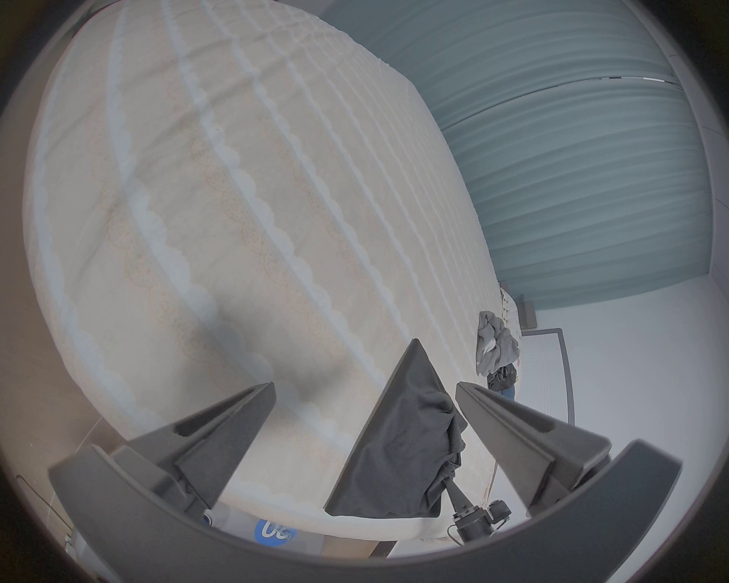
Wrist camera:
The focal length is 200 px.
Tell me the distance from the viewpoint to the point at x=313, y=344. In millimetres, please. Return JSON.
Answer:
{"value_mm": 156}
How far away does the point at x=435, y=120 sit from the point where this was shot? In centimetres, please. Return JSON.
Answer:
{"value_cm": 104.7}
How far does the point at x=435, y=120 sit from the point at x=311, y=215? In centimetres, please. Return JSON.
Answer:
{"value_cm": 151.9}
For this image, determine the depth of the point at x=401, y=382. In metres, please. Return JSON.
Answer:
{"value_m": 0.220}
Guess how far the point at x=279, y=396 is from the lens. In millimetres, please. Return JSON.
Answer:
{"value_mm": 127}
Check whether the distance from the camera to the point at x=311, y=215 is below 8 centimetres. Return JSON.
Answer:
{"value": false}
